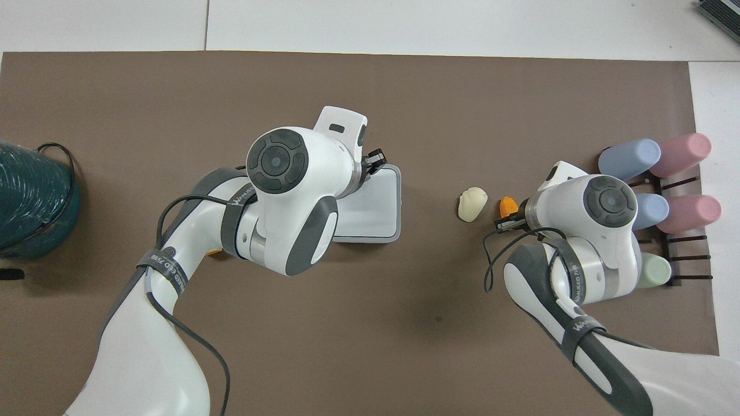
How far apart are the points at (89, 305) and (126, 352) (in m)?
0.626
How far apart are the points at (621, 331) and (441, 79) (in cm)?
68.3
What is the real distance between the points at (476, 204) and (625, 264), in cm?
34.7
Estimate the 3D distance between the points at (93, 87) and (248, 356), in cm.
71.7
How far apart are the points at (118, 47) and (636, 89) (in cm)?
122.2
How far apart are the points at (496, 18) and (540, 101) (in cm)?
22.9
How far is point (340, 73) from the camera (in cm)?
92.7
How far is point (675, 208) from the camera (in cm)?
79.7
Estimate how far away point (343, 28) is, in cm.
93.7
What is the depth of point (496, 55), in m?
0.933
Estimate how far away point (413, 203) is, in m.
0.885
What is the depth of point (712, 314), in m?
0.856
